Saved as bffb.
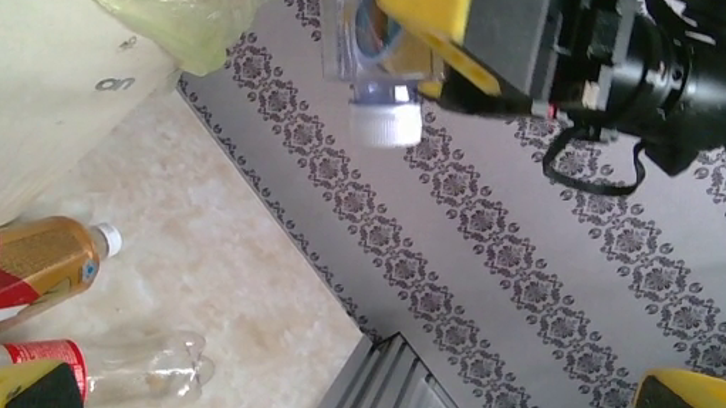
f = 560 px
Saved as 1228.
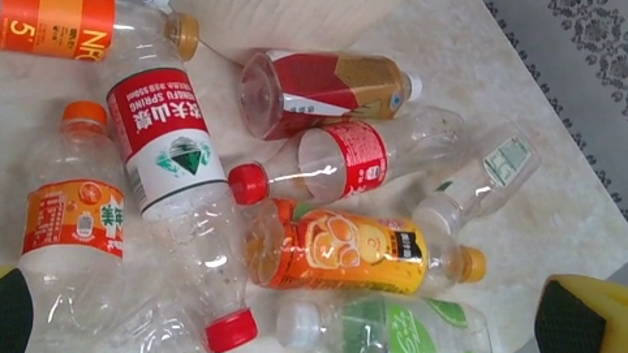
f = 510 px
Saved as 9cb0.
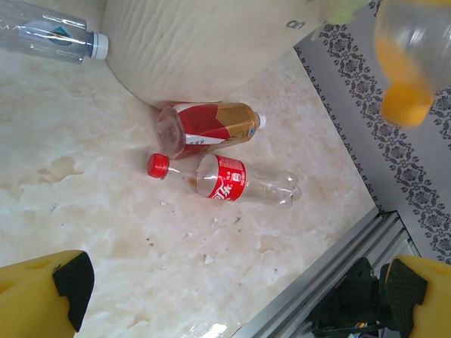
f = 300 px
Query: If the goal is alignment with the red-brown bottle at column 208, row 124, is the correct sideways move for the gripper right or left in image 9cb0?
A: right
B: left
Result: B
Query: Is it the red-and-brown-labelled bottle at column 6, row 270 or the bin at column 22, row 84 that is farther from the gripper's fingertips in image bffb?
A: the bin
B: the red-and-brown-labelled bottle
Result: B
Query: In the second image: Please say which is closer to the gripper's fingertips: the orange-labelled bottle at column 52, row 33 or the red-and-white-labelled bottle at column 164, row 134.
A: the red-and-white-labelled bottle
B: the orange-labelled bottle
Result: A
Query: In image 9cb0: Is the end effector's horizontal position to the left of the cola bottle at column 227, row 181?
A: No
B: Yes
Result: A
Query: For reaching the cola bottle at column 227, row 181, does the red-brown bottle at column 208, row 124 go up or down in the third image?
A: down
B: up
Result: A
